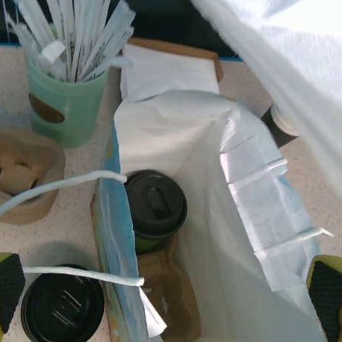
In gripper coordinates, the vertical delta from the gripper's pointing axis to the brown moulded-pulp cup carrier at (170, 287) is 262 mm down.
The off-center distance of the brown moulded-pulp cup carrier at (170, 287) from the gripper centerline is 11 mm right.
For alignment with the pale green cup at (66, 108), the direction of travel is left.
